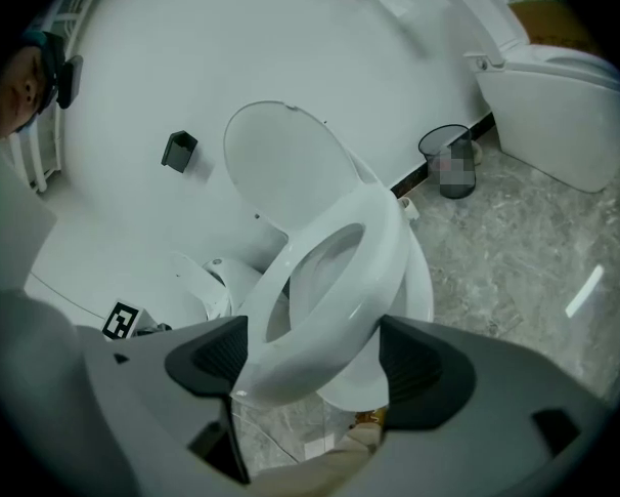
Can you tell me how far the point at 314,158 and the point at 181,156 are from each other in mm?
635

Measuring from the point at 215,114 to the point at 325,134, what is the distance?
1.855 feet

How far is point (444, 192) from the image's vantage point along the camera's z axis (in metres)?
0.568

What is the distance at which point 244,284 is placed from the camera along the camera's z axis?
2.480 feet

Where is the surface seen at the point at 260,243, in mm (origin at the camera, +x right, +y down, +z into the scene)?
(-340, -34, 1027)

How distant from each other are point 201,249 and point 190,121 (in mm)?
880

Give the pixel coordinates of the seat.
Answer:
[375,248]

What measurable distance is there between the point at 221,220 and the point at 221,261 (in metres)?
0.281

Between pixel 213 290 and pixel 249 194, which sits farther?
pixel 213 290

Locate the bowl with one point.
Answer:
(426,290)

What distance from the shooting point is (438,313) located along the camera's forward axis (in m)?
0.430

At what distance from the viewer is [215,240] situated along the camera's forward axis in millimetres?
992

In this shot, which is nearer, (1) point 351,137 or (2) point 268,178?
(2) point 268,178

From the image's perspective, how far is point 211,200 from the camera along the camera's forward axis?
0.782m

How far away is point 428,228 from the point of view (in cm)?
59.9

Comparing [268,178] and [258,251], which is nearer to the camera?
[268,178]

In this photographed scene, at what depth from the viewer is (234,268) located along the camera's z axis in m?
0.790

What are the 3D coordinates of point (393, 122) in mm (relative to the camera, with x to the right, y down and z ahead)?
(383, -570, 529)

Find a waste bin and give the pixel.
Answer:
[452,162]

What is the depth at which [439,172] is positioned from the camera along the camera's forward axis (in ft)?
1.622
